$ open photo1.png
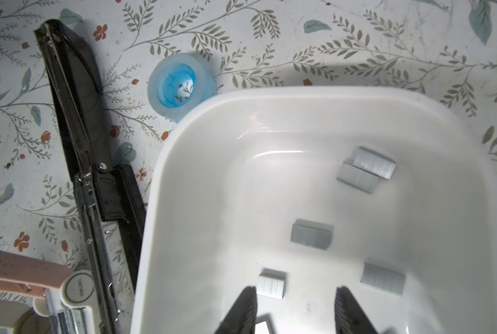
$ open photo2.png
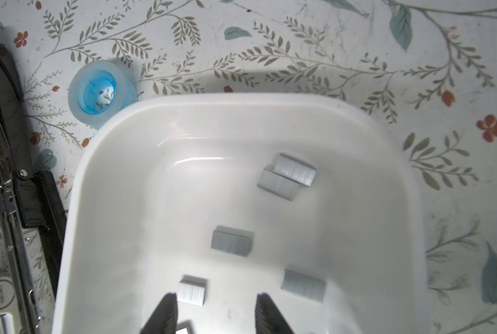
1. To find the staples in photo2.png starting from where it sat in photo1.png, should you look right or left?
Left
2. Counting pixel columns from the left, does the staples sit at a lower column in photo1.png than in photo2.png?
No
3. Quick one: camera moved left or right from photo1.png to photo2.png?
Right
